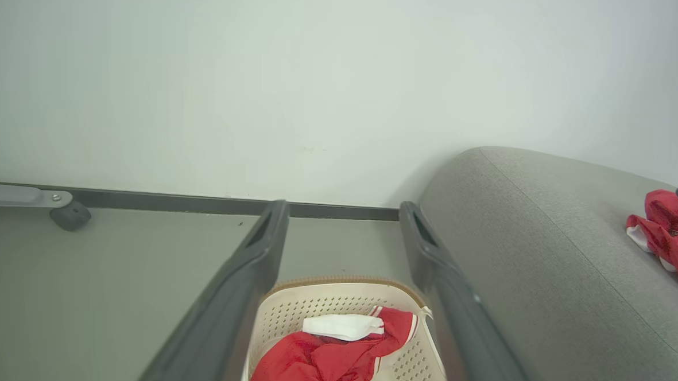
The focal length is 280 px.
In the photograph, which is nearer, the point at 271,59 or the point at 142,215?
the point at 271,59

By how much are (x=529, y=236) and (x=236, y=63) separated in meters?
0.578

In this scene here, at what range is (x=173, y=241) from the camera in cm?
57.2

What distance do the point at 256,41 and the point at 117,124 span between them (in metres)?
0.290

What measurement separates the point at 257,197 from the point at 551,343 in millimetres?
627

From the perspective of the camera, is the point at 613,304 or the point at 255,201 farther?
the point at 255,201

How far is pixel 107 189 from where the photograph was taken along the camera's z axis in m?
0.564

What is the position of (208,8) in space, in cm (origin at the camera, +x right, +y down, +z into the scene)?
(-19.3, -27.1, 41.2)

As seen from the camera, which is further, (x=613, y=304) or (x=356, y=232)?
(x=356, y=232)

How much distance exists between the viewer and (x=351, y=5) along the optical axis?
449 millimetres

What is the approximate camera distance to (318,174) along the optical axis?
66.4 cm

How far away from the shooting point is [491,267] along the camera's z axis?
0.508 m

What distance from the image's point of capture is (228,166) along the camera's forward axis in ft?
1.952

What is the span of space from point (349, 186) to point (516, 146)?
0.459m

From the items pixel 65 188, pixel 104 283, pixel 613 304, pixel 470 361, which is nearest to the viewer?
pixel 470 361

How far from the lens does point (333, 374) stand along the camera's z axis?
0.422 m

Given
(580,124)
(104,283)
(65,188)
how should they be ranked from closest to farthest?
(104,283), (65,188), (580,124)

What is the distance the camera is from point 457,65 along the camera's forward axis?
1.811 ft

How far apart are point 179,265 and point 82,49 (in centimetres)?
39.2

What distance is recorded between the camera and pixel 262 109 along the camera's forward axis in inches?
20.86

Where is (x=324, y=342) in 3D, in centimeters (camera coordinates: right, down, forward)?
(-2.4, 25.7, 45.4)

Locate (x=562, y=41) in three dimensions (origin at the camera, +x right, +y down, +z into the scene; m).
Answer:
(0.465, -0.310, 0.555)

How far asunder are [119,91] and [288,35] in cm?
29.5
